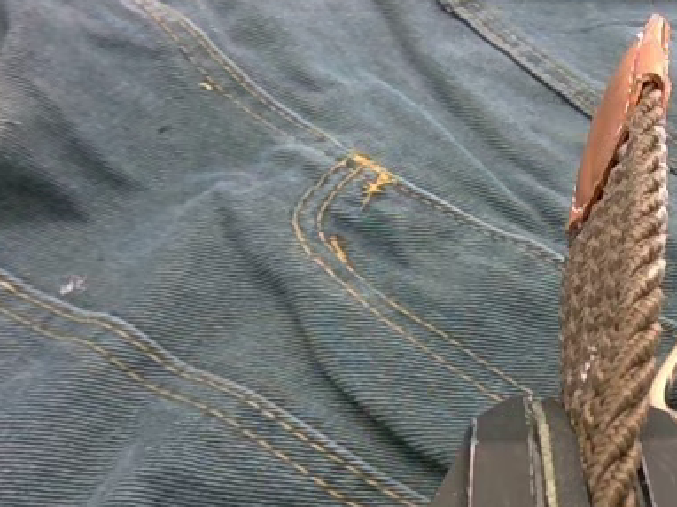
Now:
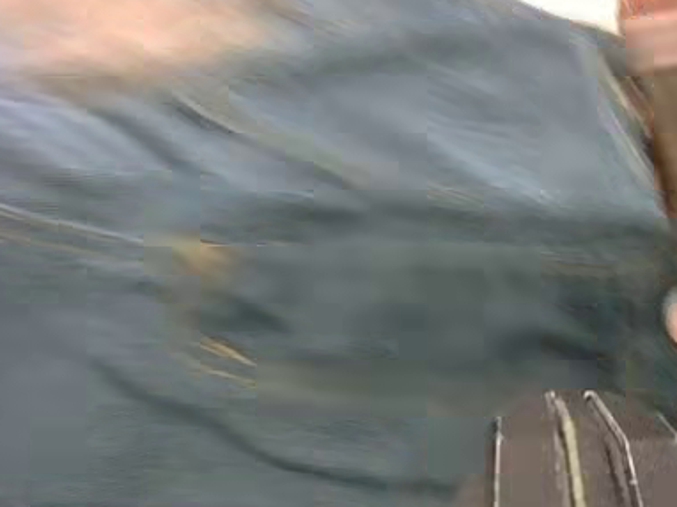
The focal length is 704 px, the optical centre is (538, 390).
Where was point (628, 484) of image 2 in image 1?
moved
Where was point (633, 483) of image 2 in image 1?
moved
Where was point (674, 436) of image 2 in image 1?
on the gripper
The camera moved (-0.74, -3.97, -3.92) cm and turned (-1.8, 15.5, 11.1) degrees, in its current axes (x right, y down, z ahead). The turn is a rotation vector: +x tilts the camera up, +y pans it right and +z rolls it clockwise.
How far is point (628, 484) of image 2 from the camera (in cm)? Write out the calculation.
Same point in image 1: it moved, so can't triangulate
Depth by eye ≈ 6.6 cm
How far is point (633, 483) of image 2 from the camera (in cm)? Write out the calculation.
Same point in image 1: it moved, so can't triangulate
Depth by eye ≈ 6.6 cm
